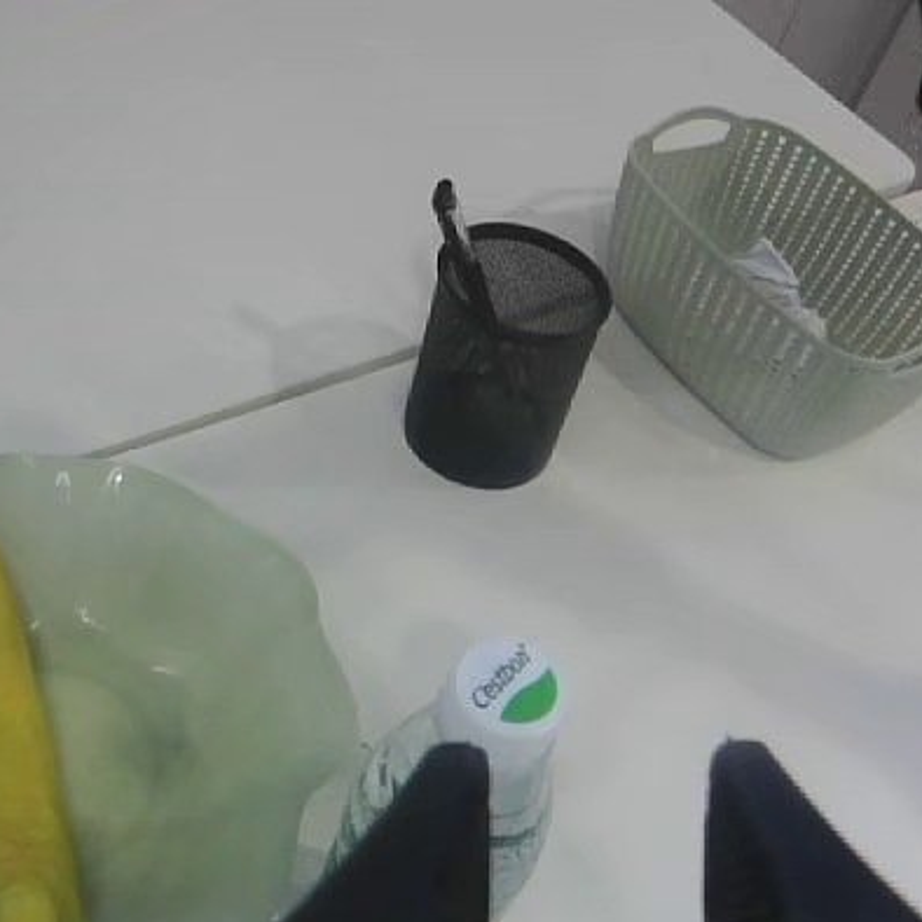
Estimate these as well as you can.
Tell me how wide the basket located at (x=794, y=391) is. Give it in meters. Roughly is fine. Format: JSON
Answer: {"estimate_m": 0.21}
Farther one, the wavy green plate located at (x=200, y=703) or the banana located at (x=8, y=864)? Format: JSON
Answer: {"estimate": "wavy green plate"}
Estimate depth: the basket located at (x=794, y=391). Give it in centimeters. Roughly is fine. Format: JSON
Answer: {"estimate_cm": 62}
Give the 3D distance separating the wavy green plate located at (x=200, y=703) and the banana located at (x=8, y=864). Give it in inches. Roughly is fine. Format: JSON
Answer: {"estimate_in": 4}
